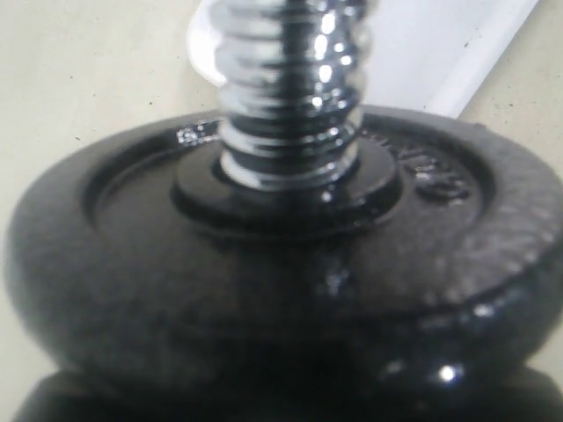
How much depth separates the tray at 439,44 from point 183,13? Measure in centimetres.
6.5
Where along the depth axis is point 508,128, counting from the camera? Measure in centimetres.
28.2
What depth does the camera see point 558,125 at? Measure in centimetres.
27.3
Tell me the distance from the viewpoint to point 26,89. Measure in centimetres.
41.2
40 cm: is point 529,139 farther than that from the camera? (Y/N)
N
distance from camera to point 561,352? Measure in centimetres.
26.0
